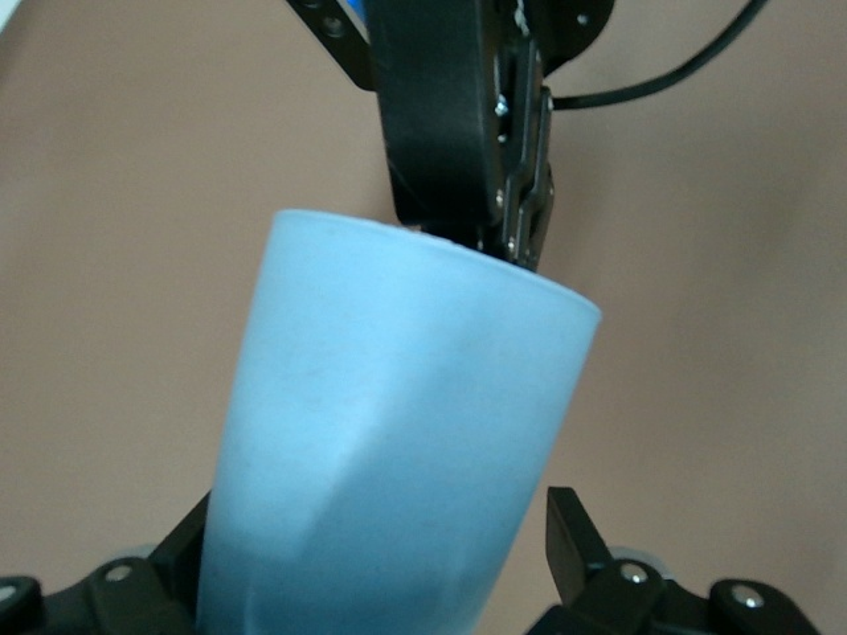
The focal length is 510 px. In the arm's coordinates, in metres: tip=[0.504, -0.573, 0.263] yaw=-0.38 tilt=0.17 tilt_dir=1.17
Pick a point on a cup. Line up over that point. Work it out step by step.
Cup: at (410, 364)
Where the gripper would land: (395, 517)
Error right in the image ≈ 0.009 m
Error up in the image ≈ 0.049 m
Image right, in the arm's axes = (cos(yaw), sin(yaw)) = (cos(-0.38), sin(-0.38)) = (0.929, -0.371)
Image up, in the arm's axes = (-sin(yaw), cos(yaw)) = (0.371, 0.929)
Move = error right * image right + error up * image up = 0.009 * (0.929, -0.371) + 0.049 * (0.371, 0.929) = (0.027, 0.042) m
Target = tip + move = (0.504, -0.573) + (0.027, 0.042) = (0.531, -0.531) m
Distance to move = sqrt(0.027^2 + 0.042^2) = 0.050 m
Lined up already (within 0.02 m)? 0.050 >= 0.02, so no
